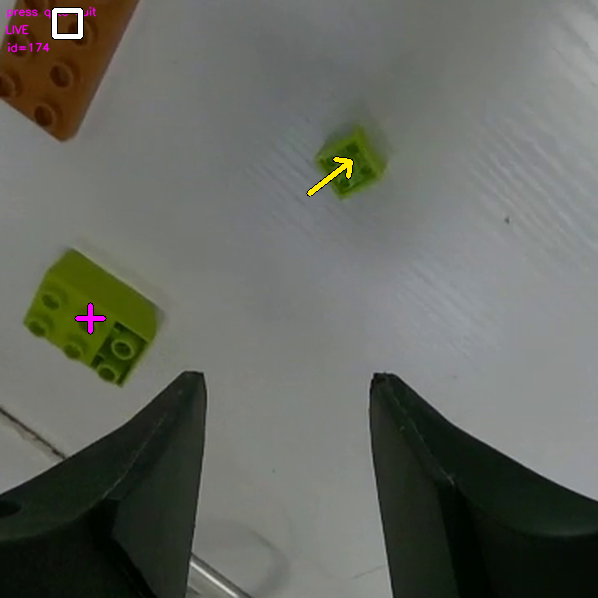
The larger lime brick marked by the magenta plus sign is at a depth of 241 millimeters.
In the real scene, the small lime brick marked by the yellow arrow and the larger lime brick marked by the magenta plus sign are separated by 114 millimeters, point to point.
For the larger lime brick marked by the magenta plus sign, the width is 45 millimeters.
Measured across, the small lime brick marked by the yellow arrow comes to 19 millimeters.
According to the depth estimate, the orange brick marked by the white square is 195 millimeters from the camera.
